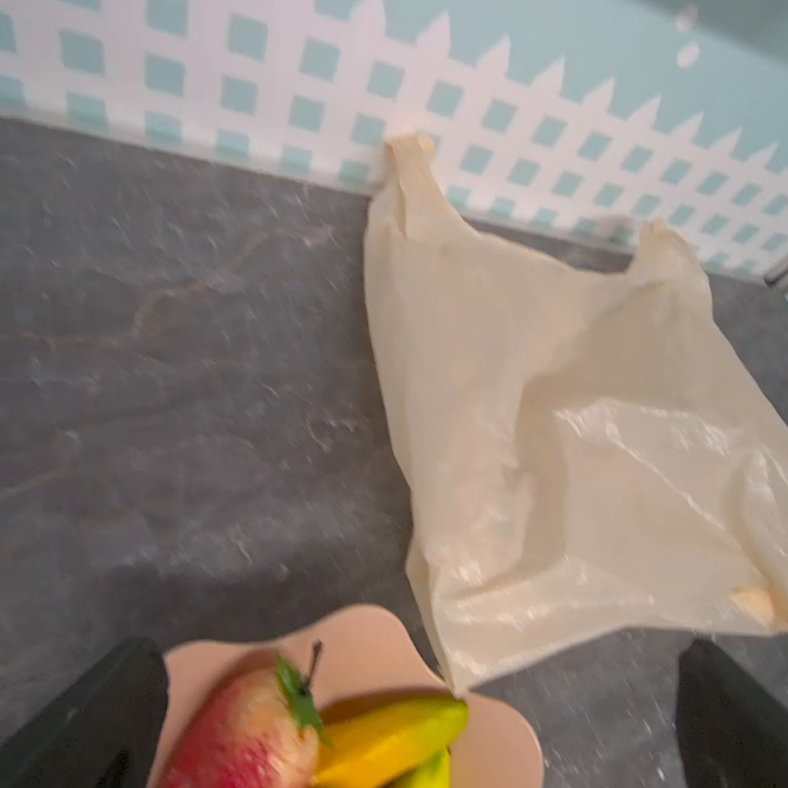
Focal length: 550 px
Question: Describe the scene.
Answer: A crumpled, pale plastic bag lies on a dark grey surface with faint veins. Below it is a pink dish with a wavy edge, holding a red and cream fruit with a green leaf and some yellow-green banana-like fruit. Behind them is a light blue backdrop with a white picket fence pattern, and dark gripper fingers show at the lower edges.

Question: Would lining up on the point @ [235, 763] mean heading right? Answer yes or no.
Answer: no

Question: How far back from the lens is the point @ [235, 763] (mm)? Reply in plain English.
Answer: The point @ [235, 763] has a depth from the camera of 216 mm.

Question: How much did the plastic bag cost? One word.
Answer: Unknown

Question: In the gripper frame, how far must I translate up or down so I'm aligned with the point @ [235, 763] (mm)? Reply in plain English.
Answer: Viewed through the wrist-mounted camera, the point @ [235, 763] is displaced vertically from the gripper's boresight by 141 mm down.

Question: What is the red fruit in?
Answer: A pink wavy-edged dish

